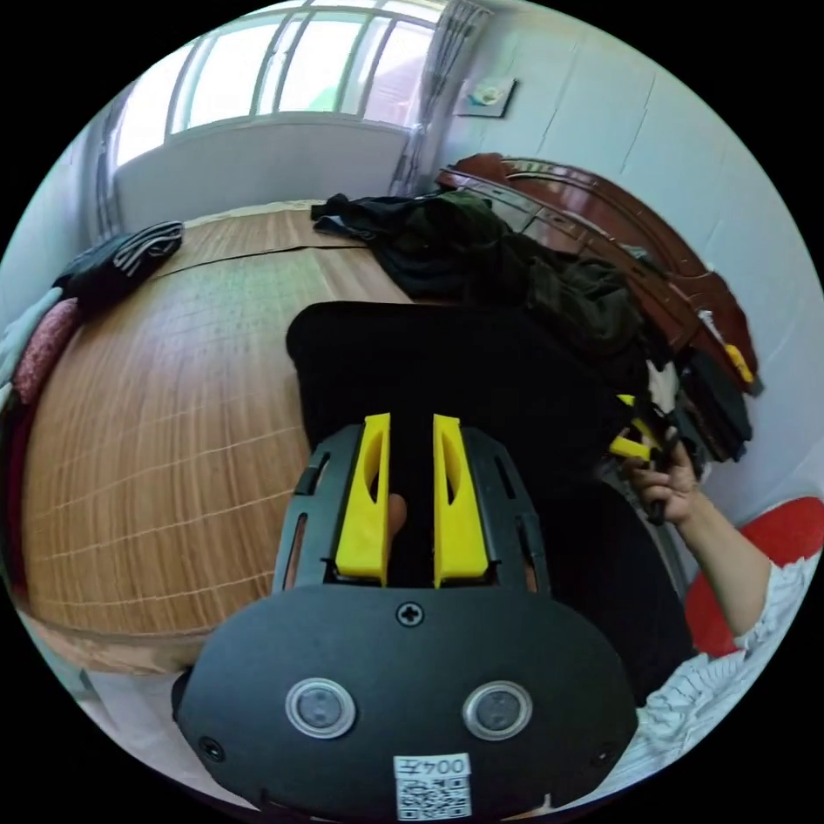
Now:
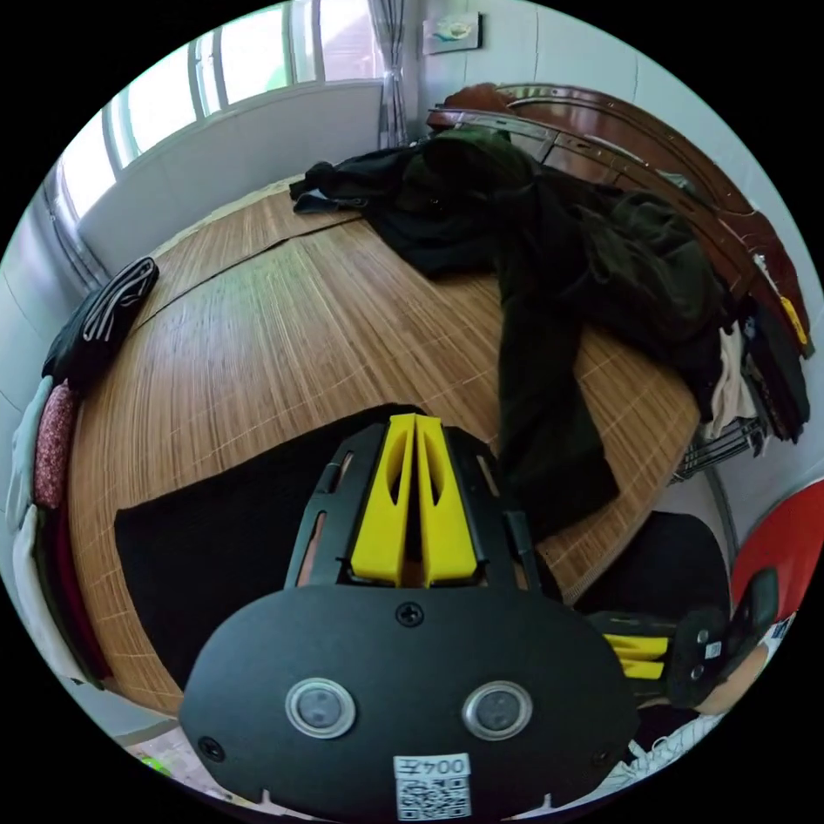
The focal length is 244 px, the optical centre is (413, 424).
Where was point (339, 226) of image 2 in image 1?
[347, 249]
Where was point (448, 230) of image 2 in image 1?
[431, 267]
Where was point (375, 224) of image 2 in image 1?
[376, 253]
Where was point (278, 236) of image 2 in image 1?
[298, 242]
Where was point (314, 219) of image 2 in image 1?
[328, 239]
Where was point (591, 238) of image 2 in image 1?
[535, 282]
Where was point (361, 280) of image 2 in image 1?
[361, 288]
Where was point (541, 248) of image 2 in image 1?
[496, 287]
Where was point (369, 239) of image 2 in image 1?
[370, 263]
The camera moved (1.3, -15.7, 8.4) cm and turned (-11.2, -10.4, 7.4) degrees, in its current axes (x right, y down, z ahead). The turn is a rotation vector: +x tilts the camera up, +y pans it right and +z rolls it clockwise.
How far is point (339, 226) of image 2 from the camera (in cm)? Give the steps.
Match in image 1: (347, 249)
Lens distortion: too large to triangulate
Depth by eye ≈ 50.1 cm
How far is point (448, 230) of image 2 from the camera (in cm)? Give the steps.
Match in image 1: (431, 267)
Lens distortion: too large to triangulate
Depth by eye ≈ 42.9 cm
